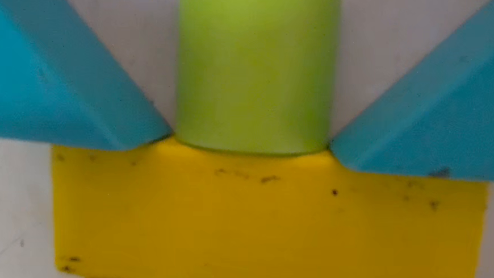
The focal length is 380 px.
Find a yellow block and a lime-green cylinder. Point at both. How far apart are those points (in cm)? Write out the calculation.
Yellow block: pixel (170, 214), depth: about 8.1 cm
Lime-green cylinder: pixel (257, 27), depth: about 7.2 cm
Difference across the image: about 3.9 cm
Depth difference = 8.1 - 7.2 = 0.9 cm
Straight-line distance = sqrt(difference across the image^2 + depth difference^2) = sqrt(3.9^2 + 0.9^2) = 4.0 cm
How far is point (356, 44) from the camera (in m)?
0.086
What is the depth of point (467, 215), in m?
0.076
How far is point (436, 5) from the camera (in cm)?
8.3
